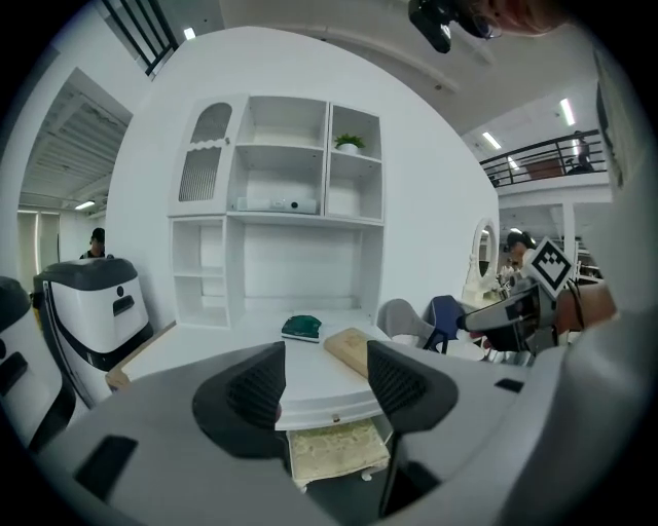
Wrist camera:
Give a pixel on a plant, and its distance along the optical axis in mm.

(350, 141), 678 mm

Checking: how far is pixel (374, 185) from my camera right now (mm)? Tell me briefly.

746 mm from the camera.

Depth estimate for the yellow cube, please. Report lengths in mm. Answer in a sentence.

There isn't a yellow cube in this view.

